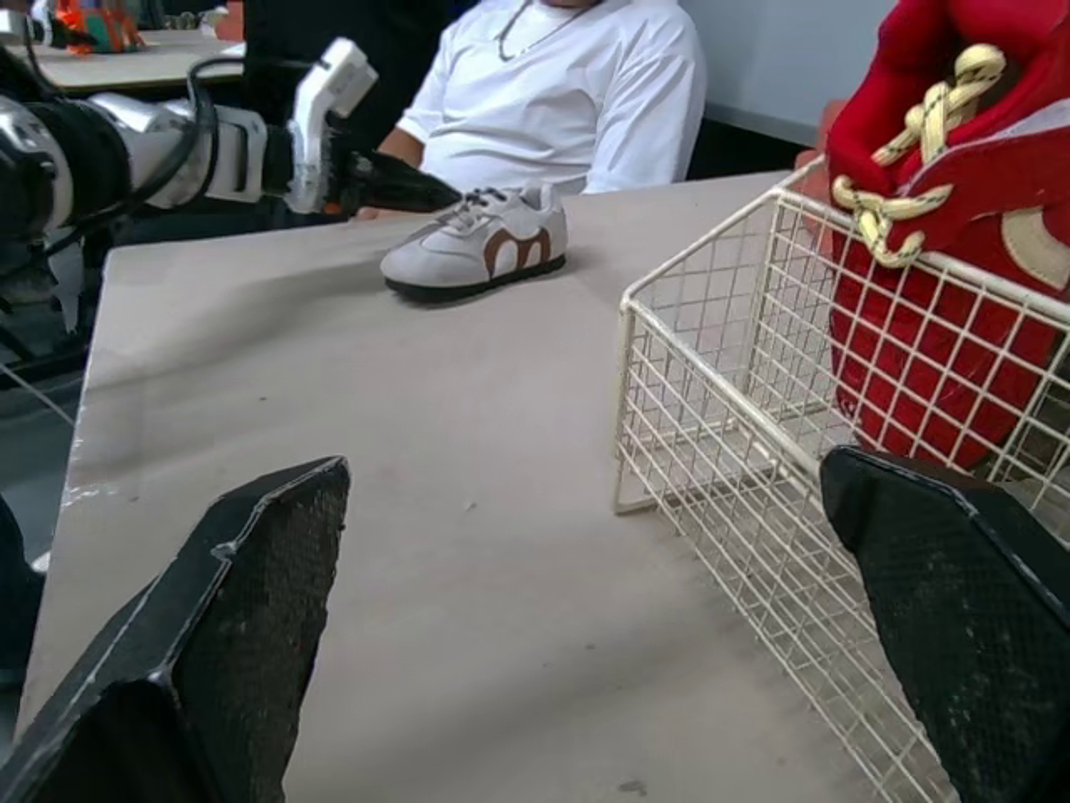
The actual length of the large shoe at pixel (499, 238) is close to 14.4 cm.
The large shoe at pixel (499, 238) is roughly 7.3 cm across.
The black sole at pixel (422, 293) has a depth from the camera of 48.5 cm.
